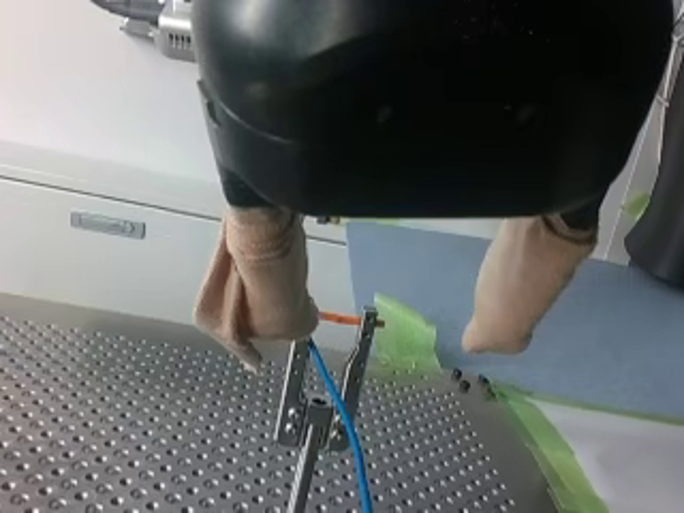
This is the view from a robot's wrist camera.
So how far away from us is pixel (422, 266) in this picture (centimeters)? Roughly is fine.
106
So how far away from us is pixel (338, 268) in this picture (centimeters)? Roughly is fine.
105
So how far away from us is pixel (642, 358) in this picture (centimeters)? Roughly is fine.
87
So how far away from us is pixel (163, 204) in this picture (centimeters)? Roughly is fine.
107
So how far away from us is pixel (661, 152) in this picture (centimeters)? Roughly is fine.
131
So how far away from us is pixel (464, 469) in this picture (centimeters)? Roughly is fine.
50
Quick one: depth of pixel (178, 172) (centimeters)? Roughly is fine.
122
